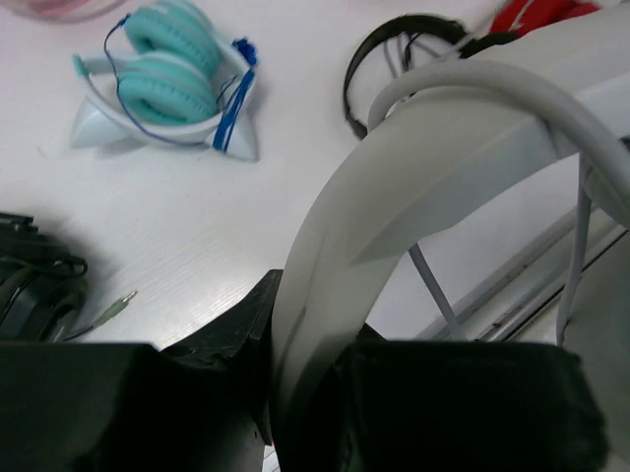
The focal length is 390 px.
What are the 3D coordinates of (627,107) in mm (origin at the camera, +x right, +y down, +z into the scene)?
(50, -21, 61)

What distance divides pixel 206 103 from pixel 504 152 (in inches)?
13.74

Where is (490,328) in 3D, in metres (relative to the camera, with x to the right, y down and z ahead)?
(0.183, 0.093, 0.399)

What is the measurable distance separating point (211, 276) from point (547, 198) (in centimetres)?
37.2

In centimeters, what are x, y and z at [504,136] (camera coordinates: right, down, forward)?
(3.1, -1.7, 6.3)

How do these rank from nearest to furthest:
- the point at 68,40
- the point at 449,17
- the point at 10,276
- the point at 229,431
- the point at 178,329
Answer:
the point at 229,431 < the point at 10,276 < the point at 178,329 < the point at 68,40 < the point at 449,17

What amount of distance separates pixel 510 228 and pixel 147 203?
0.383 metres

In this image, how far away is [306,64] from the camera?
1.416 feet

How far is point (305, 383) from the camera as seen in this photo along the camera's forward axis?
0.081 metres

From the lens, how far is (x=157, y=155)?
40.2 centimetres

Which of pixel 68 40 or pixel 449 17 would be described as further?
pixel 449 17

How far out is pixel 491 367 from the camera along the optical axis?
0.120 ft

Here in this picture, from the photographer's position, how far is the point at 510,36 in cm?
36.8

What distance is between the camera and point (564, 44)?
0.230 ft

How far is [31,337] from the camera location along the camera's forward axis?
12.23 inches

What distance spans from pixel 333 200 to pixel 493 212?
38.0 centimetres

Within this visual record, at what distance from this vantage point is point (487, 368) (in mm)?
37

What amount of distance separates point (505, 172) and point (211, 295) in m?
0.350

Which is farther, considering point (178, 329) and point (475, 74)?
point (178, 329)

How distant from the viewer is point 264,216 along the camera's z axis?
39.9 centimetres

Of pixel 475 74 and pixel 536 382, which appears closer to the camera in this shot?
pixel 536 382

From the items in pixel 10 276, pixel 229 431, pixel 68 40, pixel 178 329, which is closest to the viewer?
pixel 229 431

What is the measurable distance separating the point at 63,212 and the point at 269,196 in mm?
207
